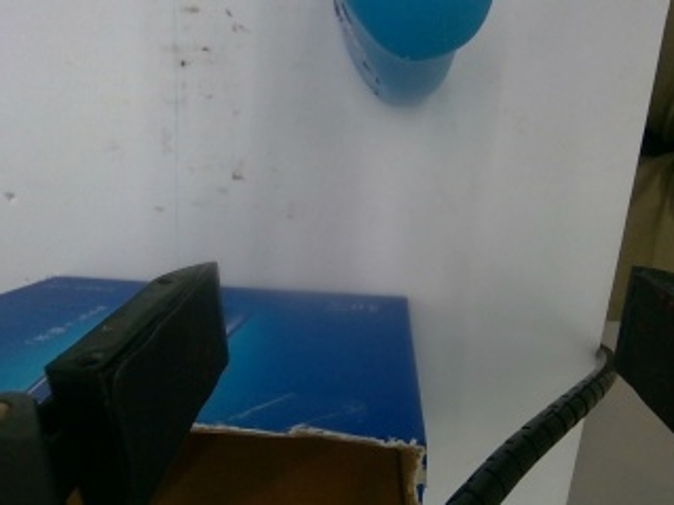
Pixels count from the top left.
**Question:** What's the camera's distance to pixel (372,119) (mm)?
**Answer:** 298 mm

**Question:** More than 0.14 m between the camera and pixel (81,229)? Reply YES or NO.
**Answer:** YES

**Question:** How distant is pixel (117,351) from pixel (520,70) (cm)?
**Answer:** 29.6 cm

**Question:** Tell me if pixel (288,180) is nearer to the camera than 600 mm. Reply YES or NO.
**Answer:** YES

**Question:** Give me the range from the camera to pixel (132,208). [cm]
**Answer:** 32.5 cm

